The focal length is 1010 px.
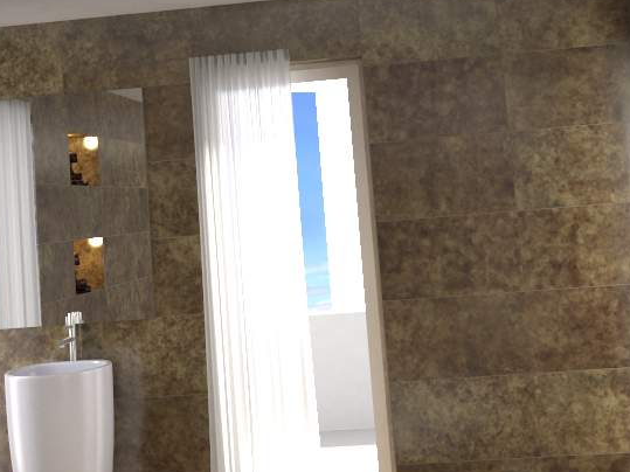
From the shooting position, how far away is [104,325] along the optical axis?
4.80 m

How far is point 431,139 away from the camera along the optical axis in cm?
459

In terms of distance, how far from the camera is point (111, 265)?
478 cm

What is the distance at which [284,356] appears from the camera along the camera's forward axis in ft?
15.4

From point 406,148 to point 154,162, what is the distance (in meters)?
1.18

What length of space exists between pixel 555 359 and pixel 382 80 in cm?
146

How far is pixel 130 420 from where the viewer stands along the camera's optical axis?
15.7ft

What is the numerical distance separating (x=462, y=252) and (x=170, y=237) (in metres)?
1.35

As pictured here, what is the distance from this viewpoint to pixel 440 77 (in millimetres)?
4575

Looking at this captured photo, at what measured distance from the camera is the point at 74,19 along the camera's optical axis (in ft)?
15.6

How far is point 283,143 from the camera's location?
4.64 metres

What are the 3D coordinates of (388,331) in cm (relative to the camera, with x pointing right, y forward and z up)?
(33, 465, -42)

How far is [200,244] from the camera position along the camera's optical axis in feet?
15.5

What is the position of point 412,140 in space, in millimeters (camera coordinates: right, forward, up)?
(444, 4603, 437)

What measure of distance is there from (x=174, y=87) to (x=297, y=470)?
1.82m

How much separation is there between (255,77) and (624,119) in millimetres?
1693

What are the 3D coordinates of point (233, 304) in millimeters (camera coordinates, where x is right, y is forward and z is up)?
(-371, 4683, -300)

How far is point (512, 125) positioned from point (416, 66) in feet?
1.68
